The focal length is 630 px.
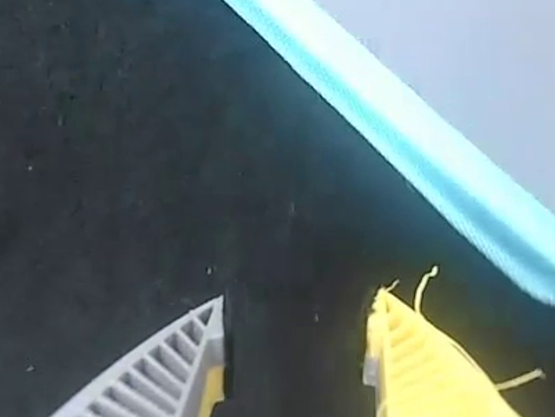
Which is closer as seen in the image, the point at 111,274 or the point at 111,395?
the point at 111,395

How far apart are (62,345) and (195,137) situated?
0.069 m

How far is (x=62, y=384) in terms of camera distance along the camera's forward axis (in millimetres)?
173

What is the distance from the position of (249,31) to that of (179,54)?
0.022 m

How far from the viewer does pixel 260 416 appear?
17.0 cm

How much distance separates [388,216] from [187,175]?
59 mm

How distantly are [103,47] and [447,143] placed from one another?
102 millimetres

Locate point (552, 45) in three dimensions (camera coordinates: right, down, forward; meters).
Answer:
(0.082, -0.049, 0.188)

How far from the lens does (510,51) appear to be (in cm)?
18.8

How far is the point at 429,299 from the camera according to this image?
17.7 centimetres

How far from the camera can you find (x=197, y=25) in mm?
188

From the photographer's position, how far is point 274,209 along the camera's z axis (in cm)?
18.1

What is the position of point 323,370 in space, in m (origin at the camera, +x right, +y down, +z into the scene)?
(0.013, 0.045, 0.173)

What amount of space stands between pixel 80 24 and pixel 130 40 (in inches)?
0.59

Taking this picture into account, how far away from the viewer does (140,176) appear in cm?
18.2

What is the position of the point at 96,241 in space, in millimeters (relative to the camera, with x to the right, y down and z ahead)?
(-51, 9, 179)

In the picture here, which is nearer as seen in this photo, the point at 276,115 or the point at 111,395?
the point at 111,395

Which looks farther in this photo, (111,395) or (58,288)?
(58,288)

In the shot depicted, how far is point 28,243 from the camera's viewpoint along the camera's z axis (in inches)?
7.03

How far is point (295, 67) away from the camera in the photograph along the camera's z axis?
18.7cm
